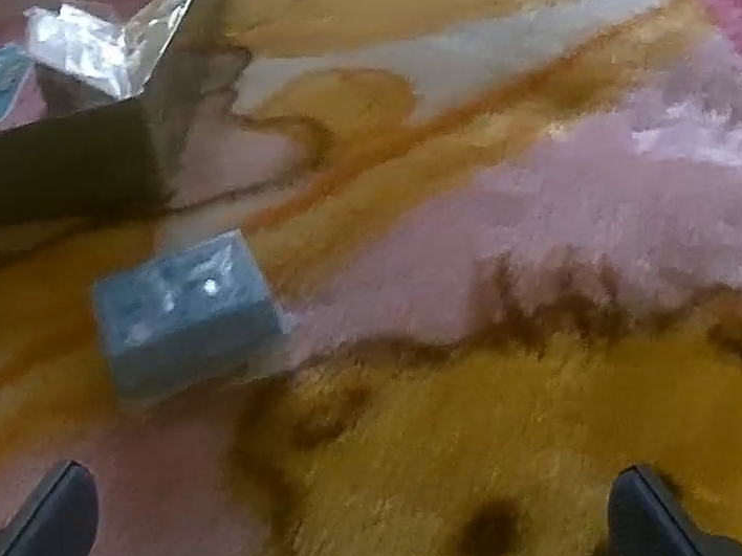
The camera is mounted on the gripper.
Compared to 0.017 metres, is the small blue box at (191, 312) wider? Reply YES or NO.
YES
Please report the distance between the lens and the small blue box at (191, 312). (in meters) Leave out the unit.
0.143
